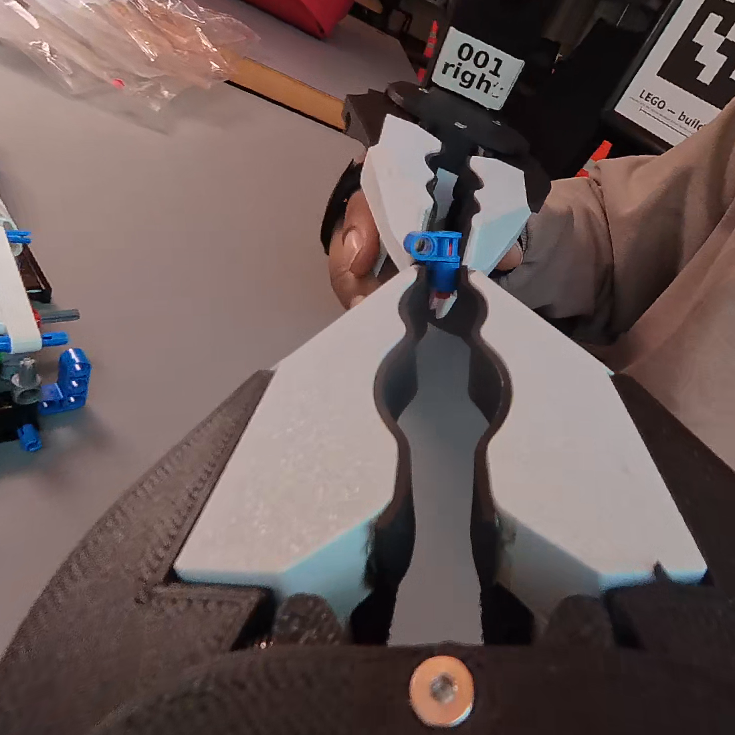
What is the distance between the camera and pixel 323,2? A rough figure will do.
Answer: From the viewpoint of this photo, pixel 323,2 is 86cm away.
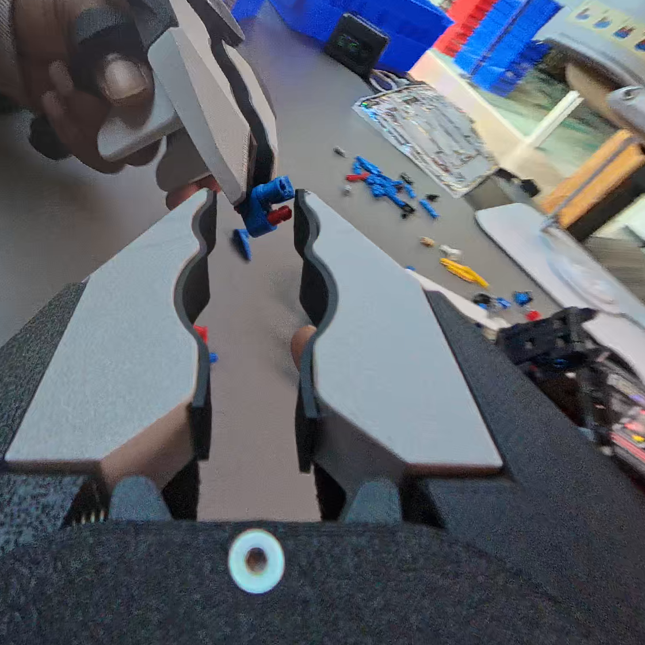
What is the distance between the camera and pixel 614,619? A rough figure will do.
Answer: From the viewpoint of this photo, pixel 614,619 is 6cm away.
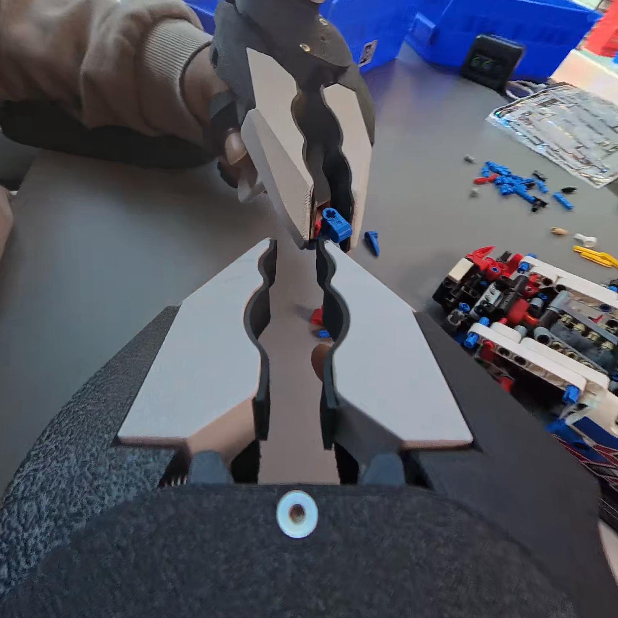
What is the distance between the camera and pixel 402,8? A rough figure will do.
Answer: From the viewpoint of this photo, pixel 402,8 is 43cm away.
